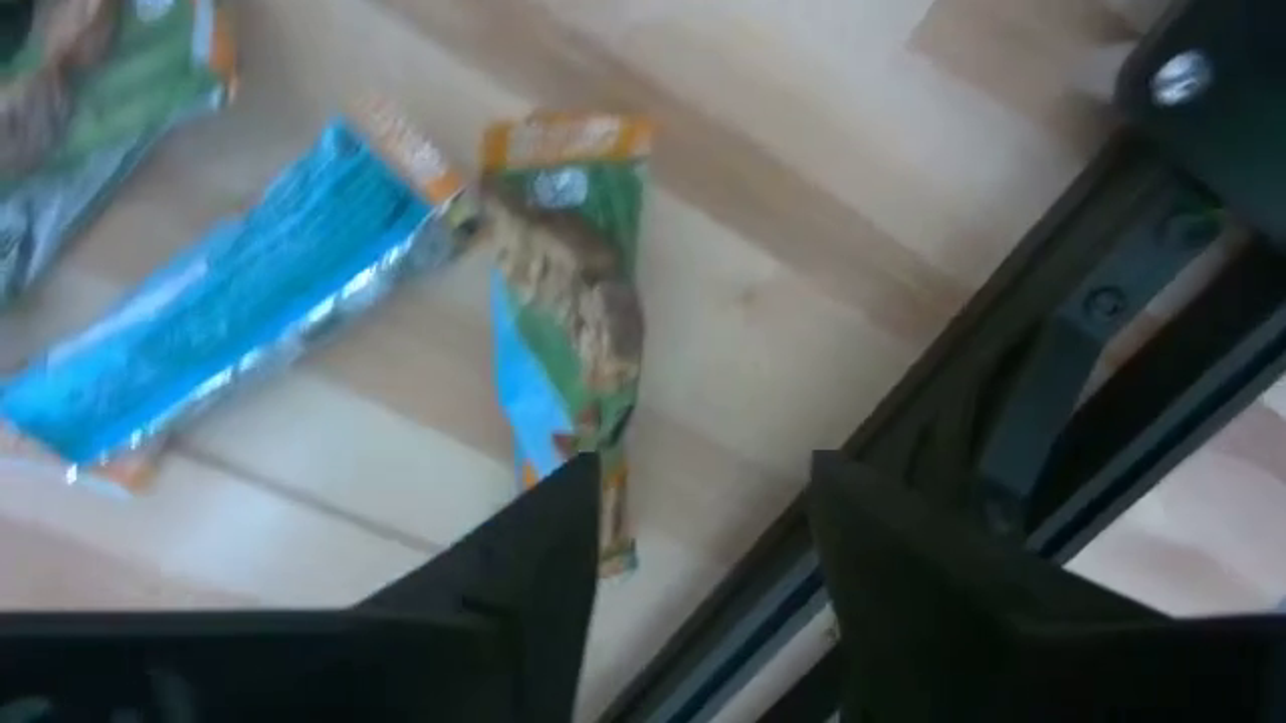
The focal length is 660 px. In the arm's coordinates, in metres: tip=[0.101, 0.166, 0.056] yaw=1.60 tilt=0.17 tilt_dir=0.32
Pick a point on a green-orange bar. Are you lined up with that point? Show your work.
Green-orange bar: pixel (573, 302)
Going straight down, the gripper lands at: (672, 301)
Error right in the image ≈ -0.024 m
Error up in the image ≈ 0.014 m
Image right, in the arm's axes = (cos(yaw), sin(yaw)) = (cos(1.60), sin(1.60)) = (-0.029, 1.000)
Image up, in the arm's axes = (-sin(yaw), cos(yaw)) = (-1.000, -0.029)
Move = error right × image right + error up × image up = -0.024 × (-0.029, 1.000) + 0.014 × (-1.000, -0.029) = (-0.013, -0.024) m
Target = tip + move = (0.101, 0.166) + (-0.013, -0.024) = (0.088, 0.142) m
Distance to move = √((-0.013)² + (-0.024)²) = 0.027 m
Lined up (within 0.02 m)? 0.027 ≥ 0.02, so no
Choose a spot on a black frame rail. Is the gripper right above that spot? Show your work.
Black frame rail: pixel (1045, 382)
Going straight down, the gripper lands at: (672, 301)
Error right in the image ≈ 0.069 m
Error up in the image ≈ 0.005 m, ignoring height (the point only appears below the landing spot because of the viewpoint)
Image right, in the arm's axes = (cos(yaw), sin(yaw)) = (cos(1.60), sin(1.60)) = (-0.029, 1.000)
Image up, in the arm's axes = (-sin(yaw), cos(yaw)) = (-1.000, -0.029)
Move = error right × image right + error up × image up = 0.069 × (-0.029, 1.000) + 0.005 × (-1.000, -0.029) = (-0.007, 0.069) m
Target = tip + move = (0.101, 0.166) + (-0.007, 0.069) = (0.094, 0.235) m
Distance to move = √((-0.007)² + 0.069²) = 0.069 m
Lined up (within 0.02 m)? 0.069 ≥ 0.02, so no
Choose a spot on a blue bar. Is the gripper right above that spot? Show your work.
Blue bar: pixel (222, 302)
Going straight down, the gripper lands at: (672, 301)
Error right in the image ≈ -0.102 m
Error up in the image ≈ 0.012 m
Image right, in the arm's axes = (cos(yaw), sin(yaw)) = (cos(1.60), sin(1.60)) = (-0.029, 1.000)
Image up, in the arm's axes = (-sin(yaw), cos(yaw)) = (-1.000, -0.029)
Move = error right × image right + error up × image up = -0.102 × (-0.029, 1.000) + 0.012 × (-1.000, -0.029) = (-0.009, -0.102) m
Target = tip + move = (0.101, 0.166) + (-0.009, -0.102) = (0.092, 0.064) m
Distance to move = √((-0.009)² + (-0.102)²) = 0.102 m
Lined up (within 0.02 m)? 0.102 ≥ 0.02, so no
